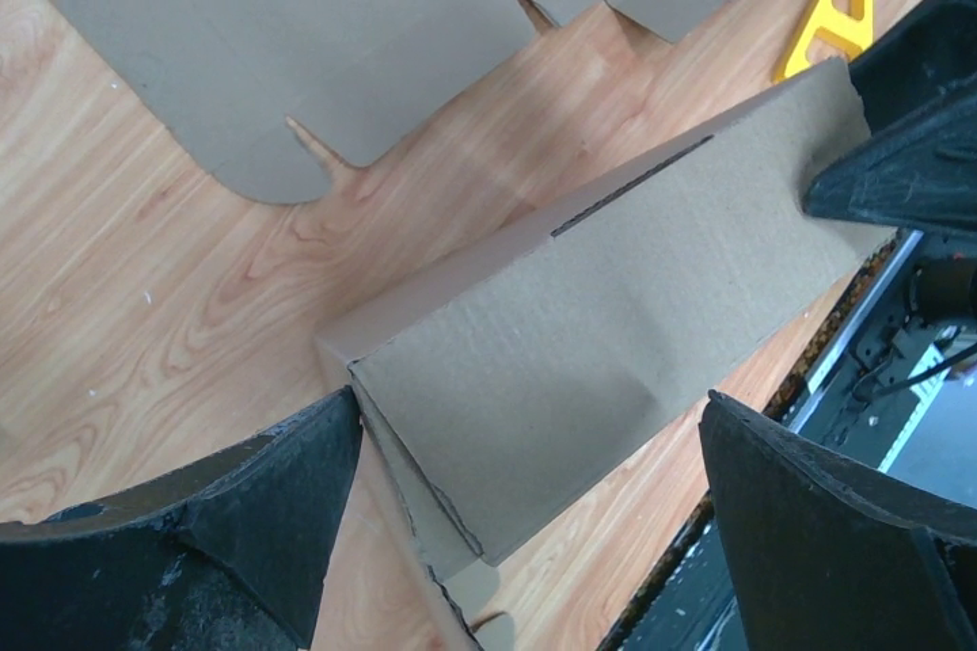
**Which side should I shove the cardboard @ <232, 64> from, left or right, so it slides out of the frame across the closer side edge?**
right

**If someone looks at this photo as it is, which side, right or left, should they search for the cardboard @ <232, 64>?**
left

